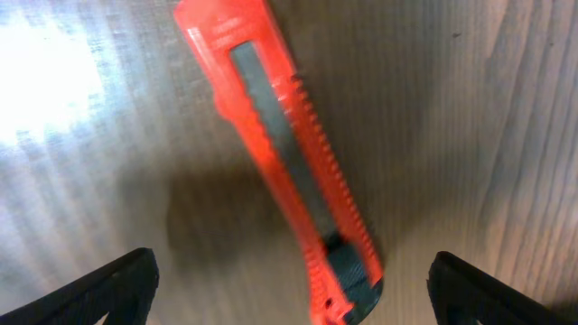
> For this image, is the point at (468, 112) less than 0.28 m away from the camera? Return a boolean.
true
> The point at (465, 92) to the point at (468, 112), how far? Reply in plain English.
Estimated: 0.009 m.
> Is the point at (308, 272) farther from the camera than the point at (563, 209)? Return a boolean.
false
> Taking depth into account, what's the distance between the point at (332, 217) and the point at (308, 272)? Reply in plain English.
It comes to 0.032 m.
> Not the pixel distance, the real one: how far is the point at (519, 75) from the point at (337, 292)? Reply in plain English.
That's roughly 0.124 m.
